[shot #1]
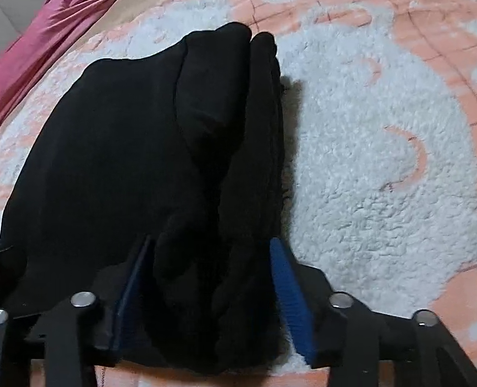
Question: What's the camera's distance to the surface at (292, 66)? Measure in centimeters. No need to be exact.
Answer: Approximately 23 centimetres.

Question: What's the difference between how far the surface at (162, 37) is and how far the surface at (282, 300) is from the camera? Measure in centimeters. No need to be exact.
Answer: Approximately 30 centimetres.

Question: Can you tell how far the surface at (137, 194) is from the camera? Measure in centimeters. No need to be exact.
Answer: Approximately 14 centimetres.

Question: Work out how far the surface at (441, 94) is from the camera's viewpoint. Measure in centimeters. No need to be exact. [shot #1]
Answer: Approximately 15 centimetres.

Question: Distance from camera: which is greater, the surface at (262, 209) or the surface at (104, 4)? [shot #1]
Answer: The surface at (104, 4).

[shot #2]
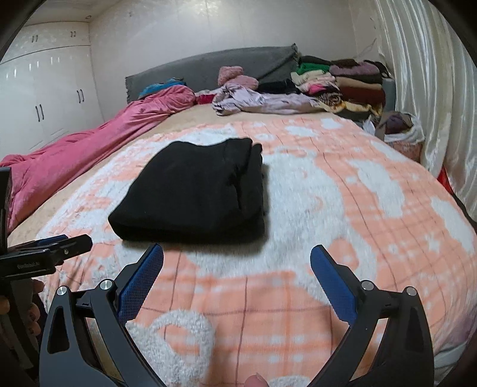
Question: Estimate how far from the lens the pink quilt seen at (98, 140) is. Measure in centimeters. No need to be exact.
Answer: Approximately 66 centimetres.

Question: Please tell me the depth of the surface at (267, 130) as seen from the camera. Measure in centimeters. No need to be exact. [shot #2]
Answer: Approximately 56 centimetres.

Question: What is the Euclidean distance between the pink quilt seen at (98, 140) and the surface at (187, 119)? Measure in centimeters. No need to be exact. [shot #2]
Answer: Approximately 53 centimetres.

